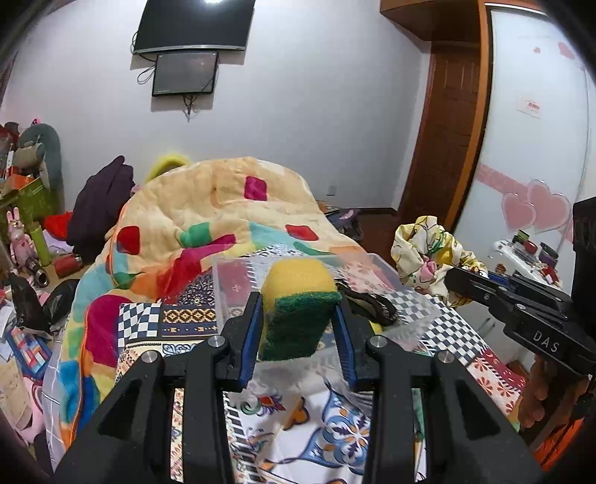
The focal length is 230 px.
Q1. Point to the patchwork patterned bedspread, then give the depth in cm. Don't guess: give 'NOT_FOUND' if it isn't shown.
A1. (179, 324), 25.1 cm

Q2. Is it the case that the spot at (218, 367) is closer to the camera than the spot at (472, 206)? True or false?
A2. true

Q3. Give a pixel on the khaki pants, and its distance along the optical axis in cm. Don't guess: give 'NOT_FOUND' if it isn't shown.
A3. NOT_FOUND

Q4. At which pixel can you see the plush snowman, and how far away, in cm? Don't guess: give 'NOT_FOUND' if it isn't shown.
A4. NOT_FOUND

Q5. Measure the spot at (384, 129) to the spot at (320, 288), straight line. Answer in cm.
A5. 214.8

